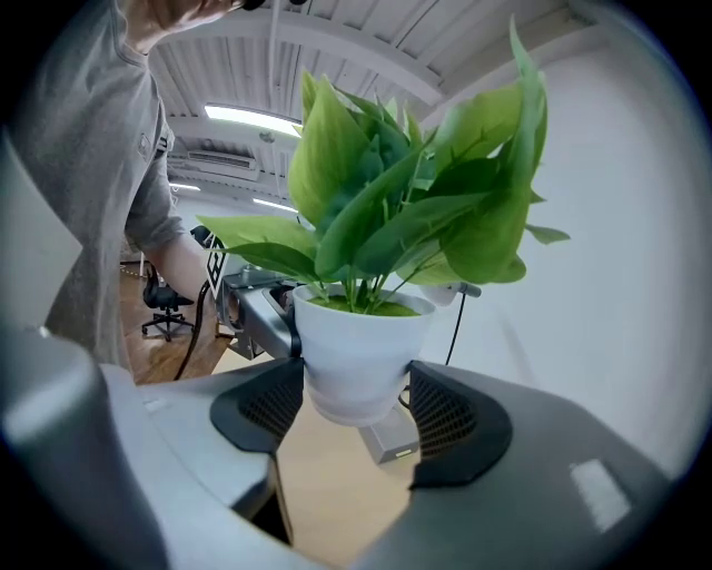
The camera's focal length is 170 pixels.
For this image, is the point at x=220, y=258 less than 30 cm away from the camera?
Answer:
Yes.
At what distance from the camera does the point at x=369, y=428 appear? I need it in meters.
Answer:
0.308 m.
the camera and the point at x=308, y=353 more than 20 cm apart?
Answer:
No.
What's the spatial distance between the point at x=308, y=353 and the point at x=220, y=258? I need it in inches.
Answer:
5.6 in.
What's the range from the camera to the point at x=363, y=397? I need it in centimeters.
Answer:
9.4 cm.
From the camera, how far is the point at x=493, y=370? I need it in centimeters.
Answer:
51.0 cm.
